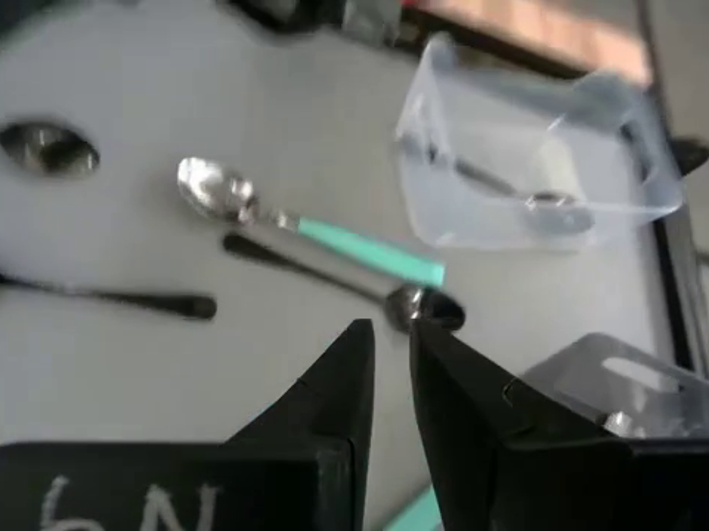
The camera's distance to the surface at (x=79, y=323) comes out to 274 millimetres.
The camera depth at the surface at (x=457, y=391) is 78 millimetres.
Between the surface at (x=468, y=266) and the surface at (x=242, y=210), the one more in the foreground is the surface at (x=242, y=210).
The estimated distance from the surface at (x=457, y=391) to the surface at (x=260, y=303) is 245 millimetres.
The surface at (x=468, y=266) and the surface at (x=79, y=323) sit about 266 millimetres from each other.
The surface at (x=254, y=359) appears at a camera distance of 295 millimetres.
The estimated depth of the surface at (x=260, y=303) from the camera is 310 millimetres.
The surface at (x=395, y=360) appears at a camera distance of 321 millimetres.
